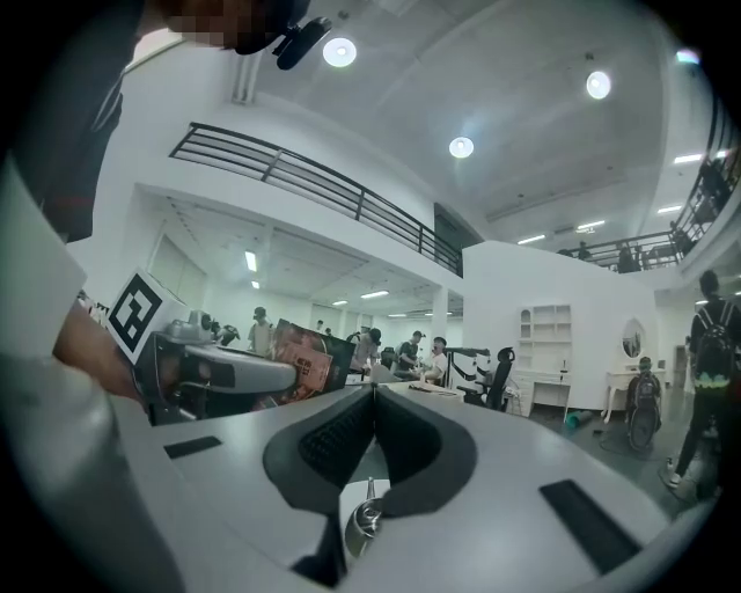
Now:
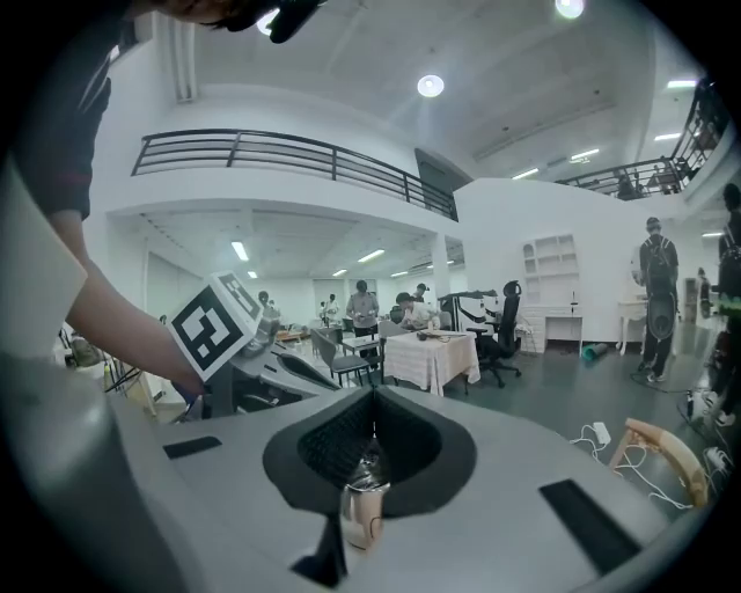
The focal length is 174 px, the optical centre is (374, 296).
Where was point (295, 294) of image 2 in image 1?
[292, 314]
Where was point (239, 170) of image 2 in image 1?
[271, 187]
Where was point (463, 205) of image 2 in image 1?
[469, 263]
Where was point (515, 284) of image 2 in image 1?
[510, 350]
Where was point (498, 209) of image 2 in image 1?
[502, 272]
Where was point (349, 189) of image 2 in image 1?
[368, 231]
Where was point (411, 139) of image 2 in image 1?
[433, 193]
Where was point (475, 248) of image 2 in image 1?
[475, 305]
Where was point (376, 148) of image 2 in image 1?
[400, 196]
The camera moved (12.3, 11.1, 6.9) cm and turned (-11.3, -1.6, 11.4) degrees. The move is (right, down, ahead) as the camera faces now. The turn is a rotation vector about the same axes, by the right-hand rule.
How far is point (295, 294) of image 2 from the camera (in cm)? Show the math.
Same point in image 1: (292, 314)
Lens distortion: small
With the camera's turn undone = (292, 314) rotated by (11.3, 1.6, -11.4) degrees = (300, 295)
Parallax in x = 300 - 295 = 5 px, too small to triangulate
Estimated depth ≈ 655.5 cm
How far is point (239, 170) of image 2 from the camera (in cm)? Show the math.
Same point in image 1: (271, 187)
Lens distortion: too large to triangulate
Estimated depth ≈ 176.7 cm
